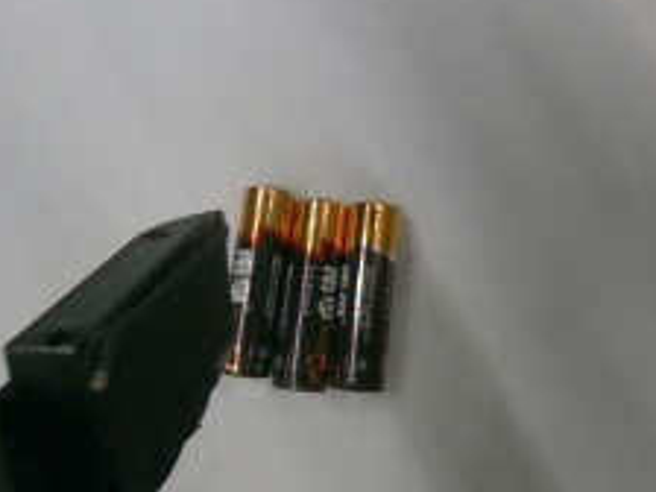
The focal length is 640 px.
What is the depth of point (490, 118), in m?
0.191
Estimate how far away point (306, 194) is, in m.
0.182
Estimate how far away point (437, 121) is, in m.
0.190
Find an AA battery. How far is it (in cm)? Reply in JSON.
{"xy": [308, 279], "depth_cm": 16.3}
